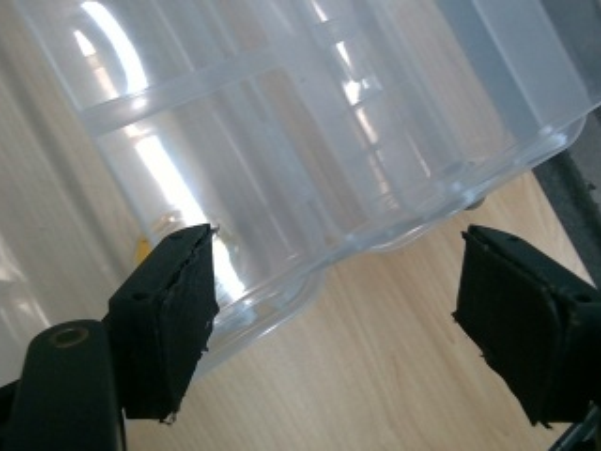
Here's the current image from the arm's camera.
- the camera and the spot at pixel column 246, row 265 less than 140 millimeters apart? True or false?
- False
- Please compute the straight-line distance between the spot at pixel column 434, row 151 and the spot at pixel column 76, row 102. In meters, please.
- 0.302 meters
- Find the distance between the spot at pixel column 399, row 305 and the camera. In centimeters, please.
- 35.1 centimeters
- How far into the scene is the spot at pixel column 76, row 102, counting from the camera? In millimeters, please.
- 295 millimeters
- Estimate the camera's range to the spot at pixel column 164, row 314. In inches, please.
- 2.7 inches
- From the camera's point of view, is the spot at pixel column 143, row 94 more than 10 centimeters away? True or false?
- True
